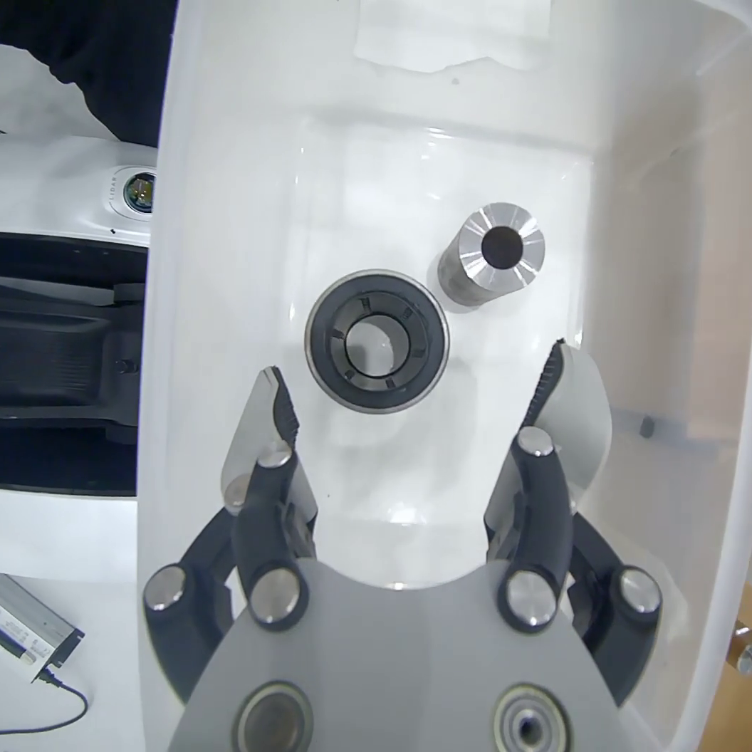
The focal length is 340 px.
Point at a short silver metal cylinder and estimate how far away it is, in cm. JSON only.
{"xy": [491, 254], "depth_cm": 14.3}
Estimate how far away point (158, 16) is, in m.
0.289
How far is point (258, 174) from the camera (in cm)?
16.9
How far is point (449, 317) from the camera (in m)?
0.192
